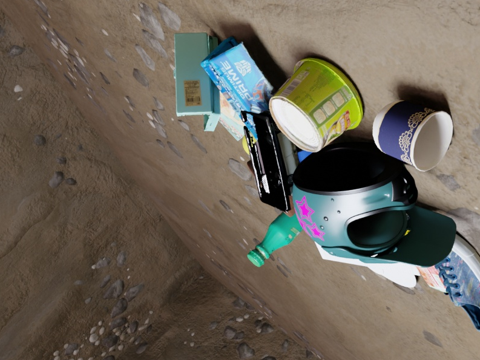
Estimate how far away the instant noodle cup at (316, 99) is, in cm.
92.4
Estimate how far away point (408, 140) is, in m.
0.755
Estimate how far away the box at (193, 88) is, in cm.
107.9
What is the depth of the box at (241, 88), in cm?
105.8
